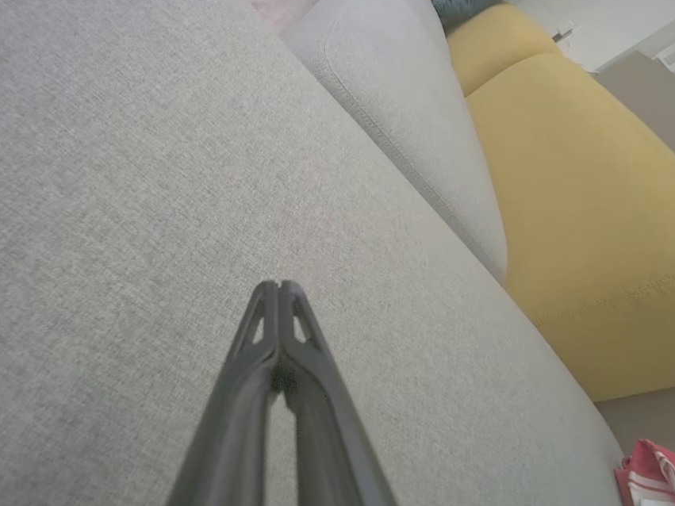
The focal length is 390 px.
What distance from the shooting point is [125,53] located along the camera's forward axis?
0.185m

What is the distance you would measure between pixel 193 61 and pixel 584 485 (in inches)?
18.93

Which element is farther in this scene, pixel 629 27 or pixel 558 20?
pixel 558 20

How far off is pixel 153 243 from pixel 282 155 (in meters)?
0.120

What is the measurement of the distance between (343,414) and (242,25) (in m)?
0.332

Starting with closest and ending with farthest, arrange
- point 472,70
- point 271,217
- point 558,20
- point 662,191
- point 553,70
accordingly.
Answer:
point 271,217, point 662,191, point 553,70, point 472,70, point 558,20

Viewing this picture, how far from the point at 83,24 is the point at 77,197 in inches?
4.13

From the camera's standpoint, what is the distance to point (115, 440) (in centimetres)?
11.2

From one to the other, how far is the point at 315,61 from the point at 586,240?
0.592m

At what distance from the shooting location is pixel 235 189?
19.7 cm

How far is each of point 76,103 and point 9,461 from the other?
0.448 ft

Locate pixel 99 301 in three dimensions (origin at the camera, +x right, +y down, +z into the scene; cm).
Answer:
(-8.2, 1.7, 12.3)

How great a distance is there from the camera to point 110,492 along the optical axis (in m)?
0.106

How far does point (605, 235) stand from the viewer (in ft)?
2.510

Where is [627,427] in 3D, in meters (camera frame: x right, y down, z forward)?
(0.559, 0.339, 0.815)

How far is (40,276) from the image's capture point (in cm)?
11.2

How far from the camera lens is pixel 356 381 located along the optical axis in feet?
0.664

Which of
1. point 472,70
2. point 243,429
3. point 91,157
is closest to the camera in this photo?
point 243,429

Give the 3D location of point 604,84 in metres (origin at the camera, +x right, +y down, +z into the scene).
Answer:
(0.994, -0.632, 1.588)

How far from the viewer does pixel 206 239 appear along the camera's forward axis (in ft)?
0.552

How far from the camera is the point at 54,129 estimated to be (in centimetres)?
13.6

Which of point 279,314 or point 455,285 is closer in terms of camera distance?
point 279,314

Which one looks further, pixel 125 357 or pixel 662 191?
pixel 662 191
